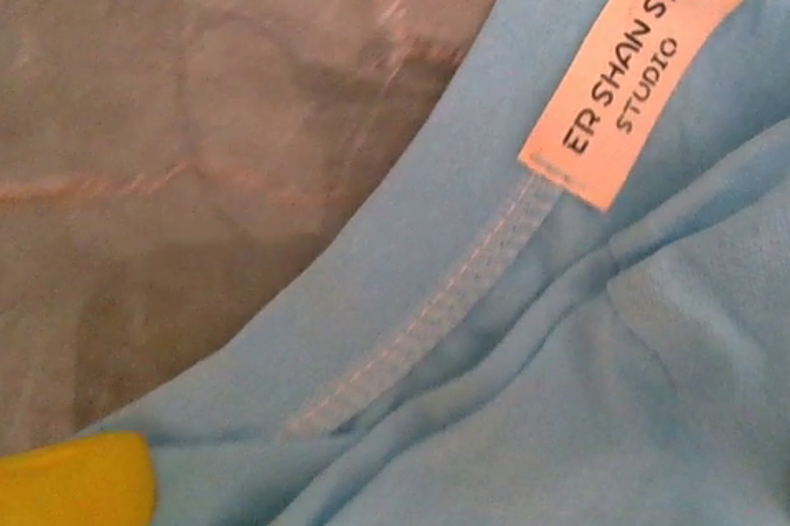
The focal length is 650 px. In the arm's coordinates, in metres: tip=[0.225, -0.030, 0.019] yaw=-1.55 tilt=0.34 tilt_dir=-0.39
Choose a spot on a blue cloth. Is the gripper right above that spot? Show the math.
Blue cloth: at (518, 394)
Going straight down, the gripper lands at: (464, 430)
Offset right in the image ≈ 0.008 m
Offset up in the image ≈ 0.005 m
Image right, in the arm's axes = (cos(yaw), sin(yaw)) = (cos(-1.55), sin(-1.55)) = (0.021, -1.000)
Image up, in the arm's axes = (-sin(yaw), cos(yaw)) = (1.000, 0.021)
Move = offset right × image right + offset up × image up = 0.008 × (0.021, -1.000) + 0.005 × (1.000, 0.021) = (0.005, -0.008) m
New position = tip + move = (0.225, -0.030) + (0.005, -0.008) = (0.230, -0.038) m
Distance to move = √(0.005² + (-0.008)²) = 0.009 m
Lined up (within 0.02 m)? 0.009 < 0.02, so yes
